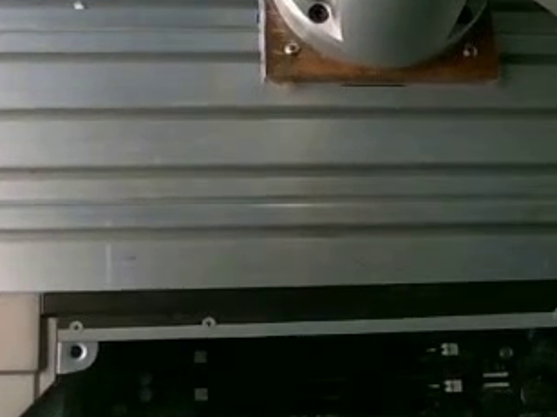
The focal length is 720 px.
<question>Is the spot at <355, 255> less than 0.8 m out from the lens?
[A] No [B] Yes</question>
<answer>[B]</answer>
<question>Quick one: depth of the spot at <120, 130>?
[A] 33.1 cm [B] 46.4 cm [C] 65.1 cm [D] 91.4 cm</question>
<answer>[B]</answer>
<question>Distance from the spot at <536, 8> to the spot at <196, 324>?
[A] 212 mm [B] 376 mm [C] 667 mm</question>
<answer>[B]</answer>
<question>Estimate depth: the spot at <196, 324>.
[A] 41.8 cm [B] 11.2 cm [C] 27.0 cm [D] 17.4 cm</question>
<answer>[C]</answer>
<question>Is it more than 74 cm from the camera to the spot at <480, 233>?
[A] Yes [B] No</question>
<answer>[B]</answer>
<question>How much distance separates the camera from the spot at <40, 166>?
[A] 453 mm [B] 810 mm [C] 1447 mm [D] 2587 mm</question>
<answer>[A]</answer>
